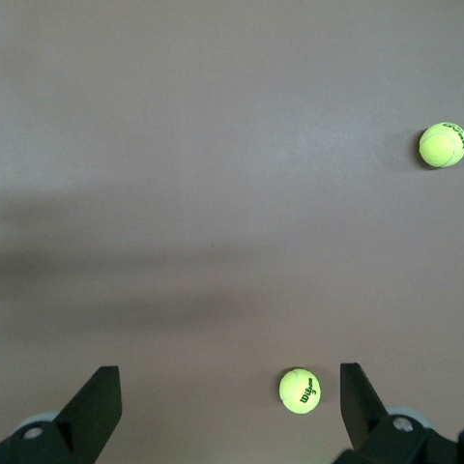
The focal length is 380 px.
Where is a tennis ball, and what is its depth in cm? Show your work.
Position in the image: (443, 144)
Opposite edges: (444, 122), (444, 166)
Size in the image = 166 − 122 = 44 px
Actual size ≈ 6.5 cm
Distance from the camera = focal length × actual size ÷ size in the image = 380 × 6.5 ÷ 44 = 56.1 cm
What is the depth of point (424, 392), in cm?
65.3
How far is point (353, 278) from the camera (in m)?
0.631
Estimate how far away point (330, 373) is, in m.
0.652
